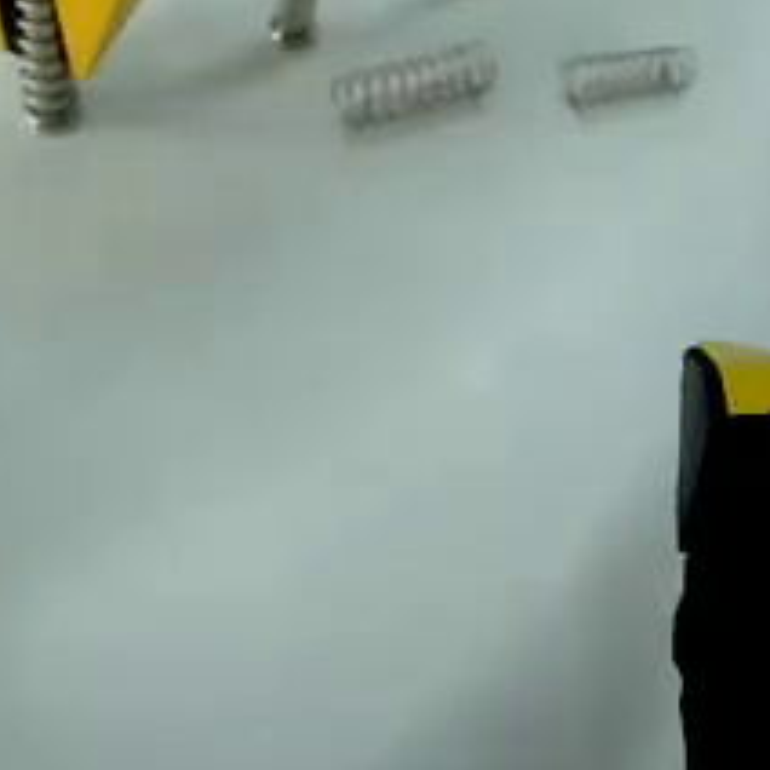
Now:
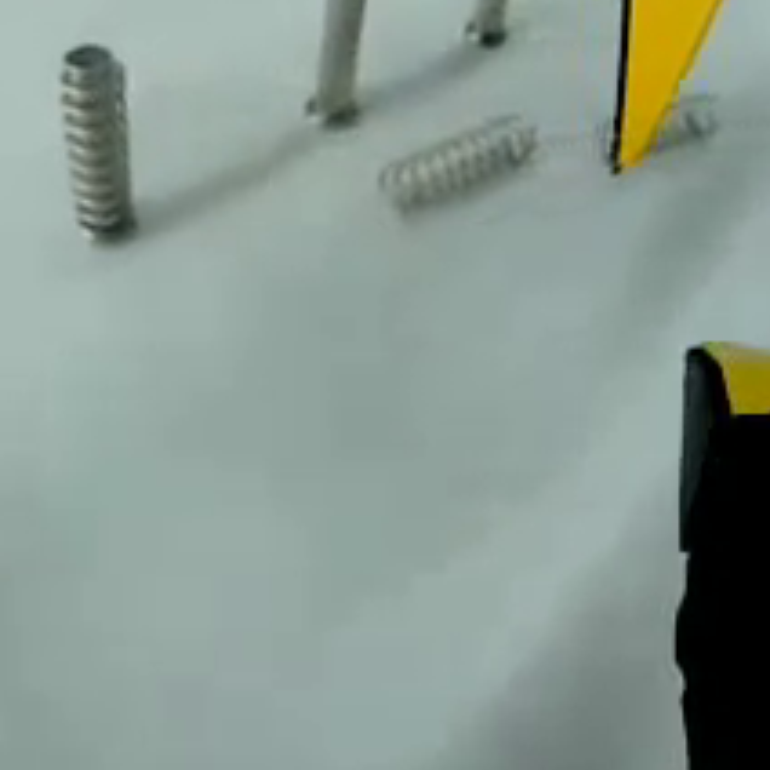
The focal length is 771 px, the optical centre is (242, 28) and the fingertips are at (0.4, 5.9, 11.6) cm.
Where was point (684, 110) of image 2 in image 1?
[658, 61]
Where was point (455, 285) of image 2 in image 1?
[411, 207]
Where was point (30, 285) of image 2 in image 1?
out of view
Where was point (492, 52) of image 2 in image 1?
out of view
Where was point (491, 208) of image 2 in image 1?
[448, 135]
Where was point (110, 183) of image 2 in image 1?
[60, 70]
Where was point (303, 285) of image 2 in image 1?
[245, 187]
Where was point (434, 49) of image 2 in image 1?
out of view
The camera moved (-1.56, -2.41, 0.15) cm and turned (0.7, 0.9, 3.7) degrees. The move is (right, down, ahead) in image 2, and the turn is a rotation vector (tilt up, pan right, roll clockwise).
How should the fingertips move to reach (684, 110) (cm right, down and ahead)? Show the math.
In image 1: (658, 61)
Lens distortion: too large to triangulate
Estimated depth ~ 24.3 cm
Right of the camera ~ 15.9 cm
Down from the camera ~ 2.9 cm
From the fingertips = (right, down, depth) - fingertips = (15.9, 2.9, 24.3) - (0.4, 5.9, 11.6) = (15.5, -3.0, 12.7) cm
Would closing now pinch that exact spot? no
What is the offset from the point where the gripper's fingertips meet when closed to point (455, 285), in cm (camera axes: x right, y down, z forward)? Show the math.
In image 1: (411, 207)
Lens distortion: too large to triangulate
Estimated depth ~ 19.5 cm
Right of the camera ~ 5.8 cm
Down from the camera ~ 6.9 cm
From the fingertips = (right, down, depth) - fingertips = (5.8, 6.9, 19.5) - (0.4, 5.9, 11.6) = (5.4, 1.0, 7.9) cm
Would closing now pinch that exact spot? no
